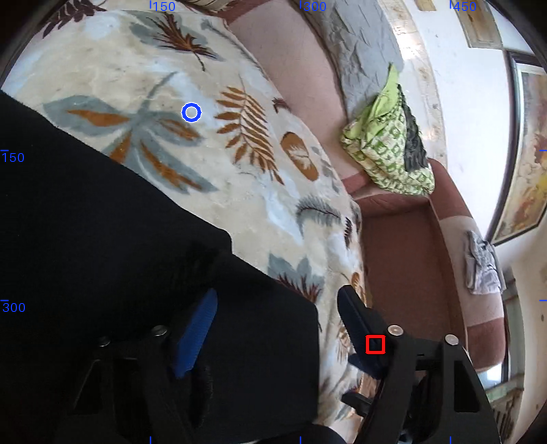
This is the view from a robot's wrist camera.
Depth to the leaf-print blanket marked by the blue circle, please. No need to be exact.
6 inches

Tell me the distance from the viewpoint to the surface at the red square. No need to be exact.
3 inches

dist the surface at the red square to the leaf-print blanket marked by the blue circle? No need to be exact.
8 inches

